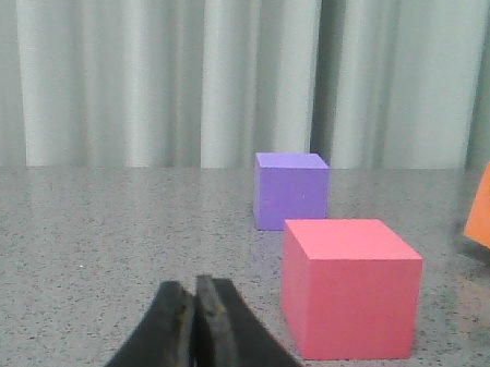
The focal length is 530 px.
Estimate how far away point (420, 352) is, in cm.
30.5
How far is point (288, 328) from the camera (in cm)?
32.6
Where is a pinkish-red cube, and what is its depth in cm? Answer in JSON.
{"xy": [350, 272], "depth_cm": 28.1}
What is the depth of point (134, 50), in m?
0.66
